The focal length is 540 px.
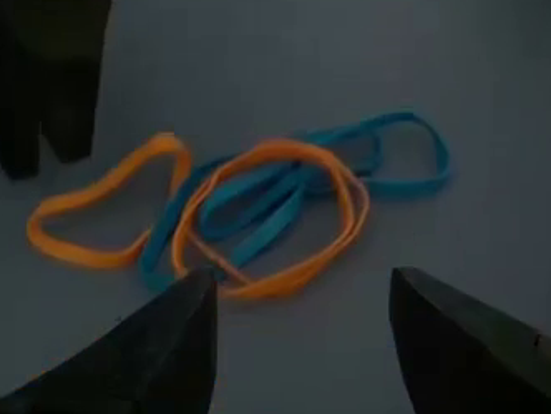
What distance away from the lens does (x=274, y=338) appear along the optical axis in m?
0.177

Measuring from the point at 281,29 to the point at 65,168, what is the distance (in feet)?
0.396

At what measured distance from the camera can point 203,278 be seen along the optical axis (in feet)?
0.323

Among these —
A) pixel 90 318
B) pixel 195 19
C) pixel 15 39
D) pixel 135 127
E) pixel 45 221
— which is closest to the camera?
pixel 15 39

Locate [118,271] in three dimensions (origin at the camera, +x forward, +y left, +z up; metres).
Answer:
(0.195, 0.057, -0.024)

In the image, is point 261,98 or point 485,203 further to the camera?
point 261,98

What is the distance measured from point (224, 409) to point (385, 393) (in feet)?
0.162

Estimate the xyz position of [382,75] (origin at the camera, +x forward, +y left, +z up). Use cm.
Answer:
(23.8, -4.7, 5.8)

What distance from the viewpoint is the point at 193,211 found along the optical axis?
193 mm

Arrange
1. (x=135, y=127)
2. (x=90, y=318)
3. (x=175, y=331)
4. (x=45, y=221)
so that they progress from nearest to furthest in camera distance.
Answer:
(x=175, y=331)
(x=90, y=318)
(x=45, y=221)
(x=135, y=127)

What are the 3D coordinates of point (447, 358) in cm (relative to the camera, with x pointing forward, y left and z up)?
(8.2, -2.6, -2.3)

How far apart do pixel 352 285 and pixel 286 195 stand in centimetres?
4.2

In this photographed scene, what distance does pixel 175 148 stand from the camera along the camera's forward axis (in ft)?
0.690

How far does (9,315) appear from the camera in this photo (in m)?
0.189

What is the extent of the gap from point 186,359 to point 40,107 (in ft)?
0.427

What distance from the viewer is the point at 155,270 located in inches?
7.59

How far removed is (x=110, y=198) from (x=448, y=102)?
14.5 centimetres

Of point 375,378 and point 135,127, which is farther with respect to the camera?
point 135,127

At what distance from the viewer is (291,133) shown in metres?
0.224

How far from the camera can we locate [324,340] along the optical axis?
0.176 metres

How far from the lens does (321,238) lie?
7.72 inches

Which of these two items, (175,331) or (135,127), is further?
(135,127)

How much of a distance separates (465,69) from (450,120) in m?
0.031
